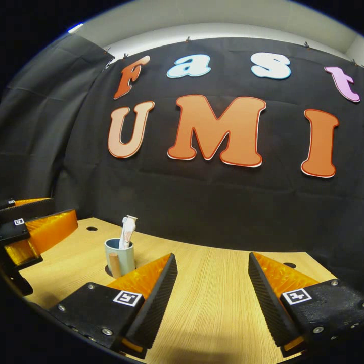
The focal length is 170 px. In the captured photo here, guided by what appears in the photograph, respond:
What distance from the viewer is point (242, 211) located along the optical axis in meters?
0.408

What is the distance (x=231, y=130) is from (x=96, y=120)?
61.1 cm

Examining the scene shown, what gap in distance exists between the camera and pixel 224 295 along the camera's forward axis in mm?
217

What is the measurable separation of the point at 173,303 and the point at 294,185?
407 mm

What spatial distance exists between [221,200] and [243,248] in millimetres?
183

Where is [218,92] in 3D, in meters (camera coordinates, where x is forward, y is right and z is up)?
(0.409, 0.097, 0.306)

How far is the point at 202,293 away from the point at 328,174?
44.1cm

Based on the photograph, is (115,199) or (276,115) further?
(115,199)

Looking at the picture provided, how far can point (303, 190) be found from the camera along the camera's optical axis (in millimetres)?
330

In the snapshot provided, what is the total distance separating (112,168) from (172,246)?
38.3 cm

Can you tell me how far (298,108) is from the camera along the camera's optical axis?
313 millimetres

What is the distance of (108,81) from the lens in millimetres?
621

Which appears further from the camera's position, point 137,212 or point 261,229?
point 137,212

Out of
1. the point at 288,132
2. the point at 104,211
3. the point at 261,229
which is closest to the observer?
the point at 288,132

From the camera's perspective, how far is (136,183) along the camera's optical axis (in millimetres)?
538

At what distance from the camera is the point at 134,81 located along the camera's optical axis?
539mm

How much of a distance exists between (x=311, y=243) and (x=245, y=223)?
0.228m

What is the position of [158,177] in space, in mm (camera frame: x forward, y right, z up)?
(501, -74, 15)

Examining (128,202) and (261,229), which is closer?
(261,229)

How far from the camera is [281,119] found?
0.335 meters

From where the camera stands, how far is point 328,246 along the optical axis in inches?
11.79

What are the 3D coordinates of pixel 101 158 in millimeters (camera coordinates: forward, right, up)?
(605, -337, 107)

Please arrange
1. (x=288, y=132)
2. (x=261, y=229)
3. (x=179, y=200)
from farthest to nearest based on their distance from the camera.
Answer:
1. (x=179, y=200)
2. (x=261, y=229)
3. (x=288, y=132)
